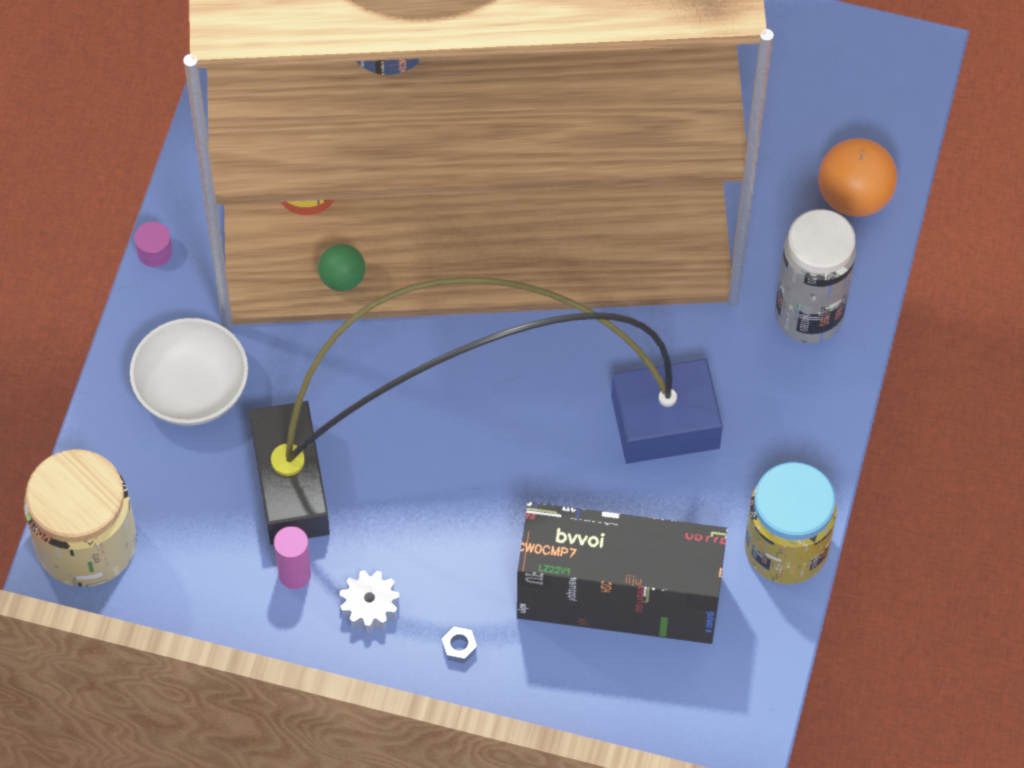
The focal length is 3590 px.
The spot at pixel column 129, row 521 has a depth from the camera of 3.05m.
The camera's distance to the jar seen at column 815, row 276 comes out to 3.09m.
The real-world distance between the bowl seen at column 189, row 371 and the gear seen at column 366, row 610 is approximately 0.29m.
In this image, the depth of the ball seen at column 341, row 267 is roughly 3.18m.
The depth of the spot at pixel column 620, row 231 is 3.24m.
The camera's distance to the bowl seen at column 189, row 371 comes out to 3.19m.
